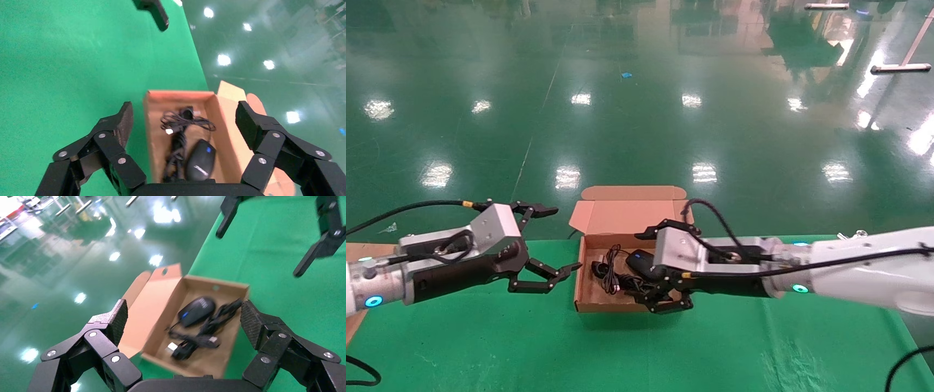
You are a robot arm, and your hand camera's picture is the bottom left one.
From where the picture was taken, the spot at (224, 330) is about 42.1 centimeters away.
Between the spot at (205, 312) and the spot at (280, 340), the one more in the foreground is the spot at (280, 340).
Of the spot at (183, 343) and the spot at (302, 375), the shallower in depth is the spot at (302, 375).
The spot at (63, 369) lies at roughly 8.8 centimeters from the camera.
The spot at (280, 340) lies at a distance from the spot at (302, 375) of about 2.4 centimeters.
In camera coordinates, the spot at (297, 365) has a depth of 9.9 centimeters.
